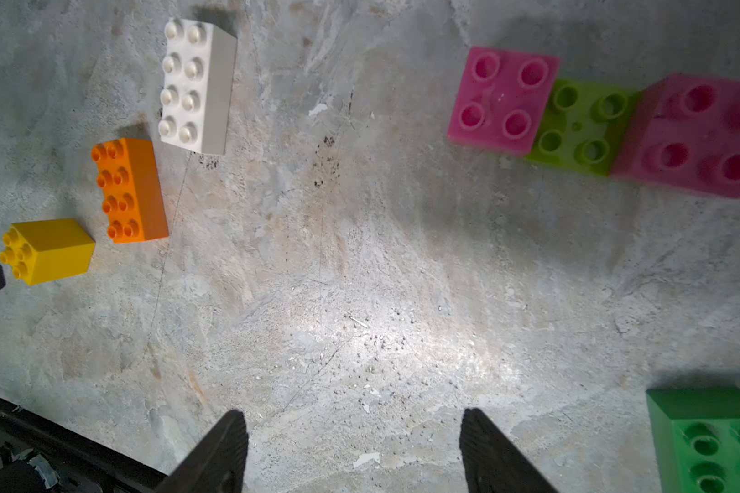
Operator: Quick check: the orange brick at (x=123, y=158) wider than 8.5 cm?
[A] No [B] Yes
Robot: [A]
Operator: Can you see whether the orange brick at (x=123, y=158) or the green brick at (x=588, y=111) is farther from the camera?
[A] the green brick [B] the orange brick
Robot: [B]
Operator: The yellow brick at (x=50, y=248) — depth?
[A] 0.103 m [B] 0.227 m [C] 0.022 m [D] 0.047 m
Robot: [B]
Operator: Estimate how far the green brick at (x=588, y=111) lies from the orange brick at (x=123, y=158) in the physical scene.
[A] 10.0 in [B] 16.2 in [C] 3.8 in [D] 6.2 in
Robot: [A]
